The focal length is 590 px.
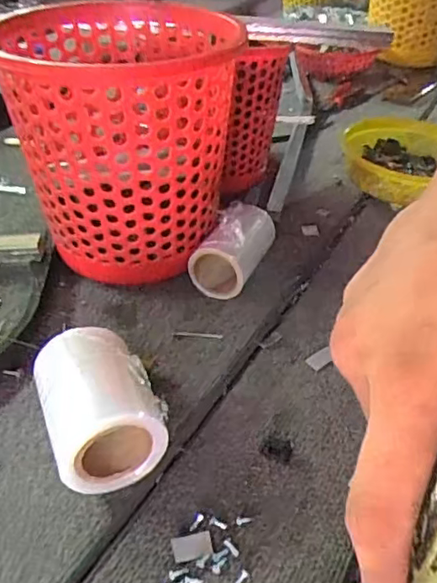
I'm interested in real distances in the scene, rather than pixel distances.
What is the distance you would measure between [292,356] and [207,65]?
27.0 cm

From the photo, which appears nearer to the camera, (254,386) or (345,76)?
(254,386)

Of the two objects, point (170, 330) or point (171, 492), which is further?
point (170, 330)

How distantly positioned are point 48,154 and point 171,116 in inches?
4.55

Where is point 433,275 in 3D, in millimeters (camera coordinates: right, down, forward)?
(76, -6, 203)

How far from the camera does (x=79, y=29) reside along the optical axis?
60.8 cm

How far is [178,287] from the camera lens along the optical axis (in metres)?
0.62

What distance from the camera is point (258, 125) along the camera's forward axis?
28.65 inches

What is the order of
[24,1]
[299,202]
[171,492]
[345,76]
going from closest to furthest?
[171,492] → [299,202] → [345,76] → [24,1]

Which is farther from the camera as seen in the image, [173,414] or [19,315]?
[19,315]

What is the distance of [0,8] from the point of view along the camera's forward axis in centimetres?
151.5

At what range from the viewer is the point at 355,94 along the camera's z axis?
1128 millimetres

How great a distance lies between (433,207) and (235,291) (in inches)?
15.45

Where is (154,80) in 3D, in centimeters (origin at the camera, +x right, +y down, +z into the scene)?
(-5.1, -16.9, 47.0)

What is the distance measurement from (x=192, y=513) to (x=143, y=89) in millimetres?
327

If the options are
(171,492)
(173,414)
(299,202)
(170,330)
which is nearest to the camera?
(171,492)

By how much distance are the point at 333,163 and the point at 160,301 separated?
0.43 meters

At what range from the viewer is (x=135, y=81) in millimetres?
464

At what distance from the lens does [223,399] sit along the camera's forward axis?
1.680 ft

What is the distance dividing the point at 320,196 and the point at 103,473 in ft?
1.69

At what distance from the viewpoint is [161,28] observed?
616 mm

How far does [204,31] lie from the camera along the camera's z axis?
61.1cm

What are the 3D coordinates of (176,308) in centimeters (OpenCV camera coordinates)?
(-4.3, 1.7, 59.7)
